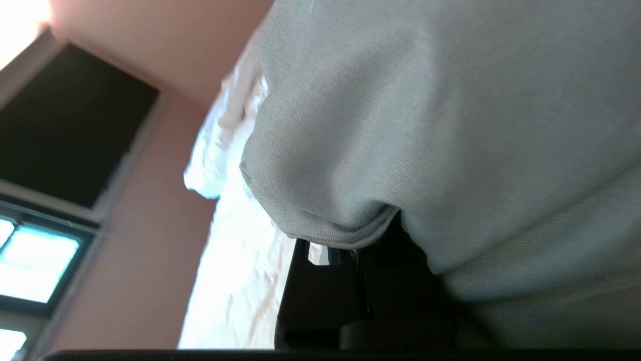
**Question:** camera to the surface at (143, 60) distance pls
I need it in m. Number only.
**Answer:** 2.691

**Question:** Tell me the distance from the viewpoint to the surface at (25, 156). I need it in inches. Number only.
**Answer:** 78.4

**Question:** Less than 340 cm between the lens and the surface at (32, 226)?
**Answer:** Yes

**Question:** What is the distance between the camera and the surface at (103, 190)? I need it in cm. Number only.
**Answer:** 220.4

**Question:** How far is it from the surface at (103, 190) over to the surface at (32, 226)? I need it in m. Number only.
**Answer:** 0.433

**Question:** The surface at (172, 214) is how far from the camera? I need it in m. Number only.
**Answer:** 2.491

